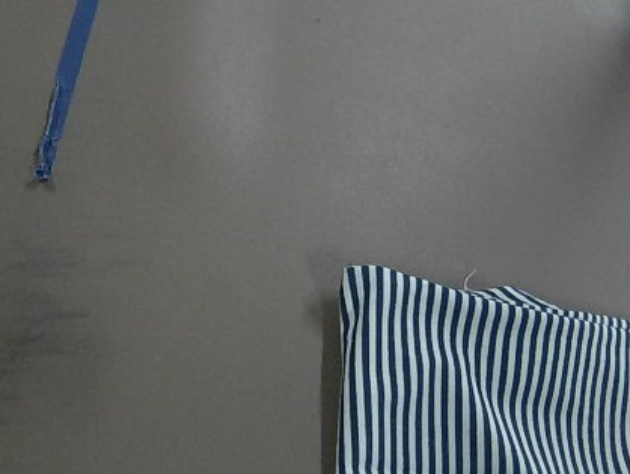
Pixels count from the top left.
Query: The point at (285,126) or the point at (549,20): which one is farther away from the camera?
Result: the point at (549,20)
Query: Could you estimate how far the point at (12,70) is from the camera (centimeters)?
Result: 32.1 centimetres
Query: Can you tell how far the point at (178,246) is from the camera (centimeters)?
Result: 31.3 centimetres
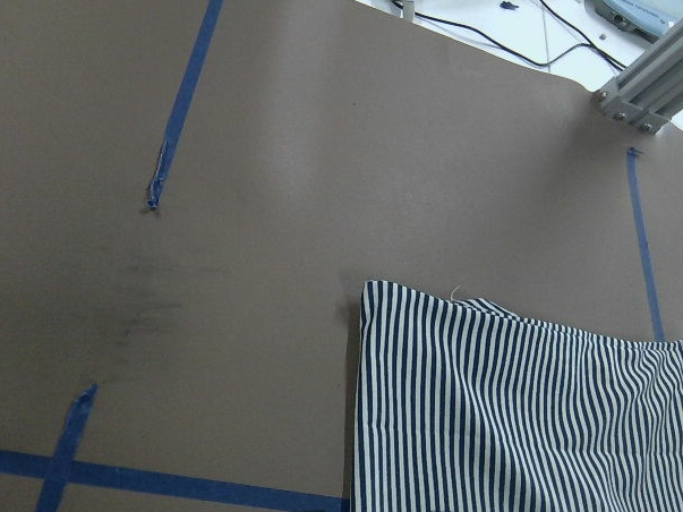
Query: The point at (58,410) or the point at (489,199): which one is farther away from the camera?
Result: the point at (489,199)
Query: Could you estimate how far the point at (77,15) is from the camera (centimeters)?
Result: 36.0 centimetres
Query: Can you tell how far the point at (625,245) is from the camera (centimeters)?
Result: 45.0 centimetres
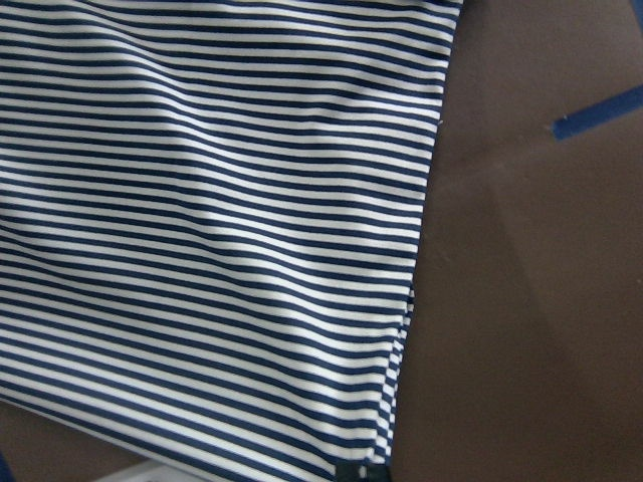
Query: Could you estimate how far the point at (424,301) is from the camera (centimeters)?
Result: 23.0 centimetres
Query: Can you tell how far the point at (585,234) is from the camera (centimeters)?
Result: 22.5 centimetres
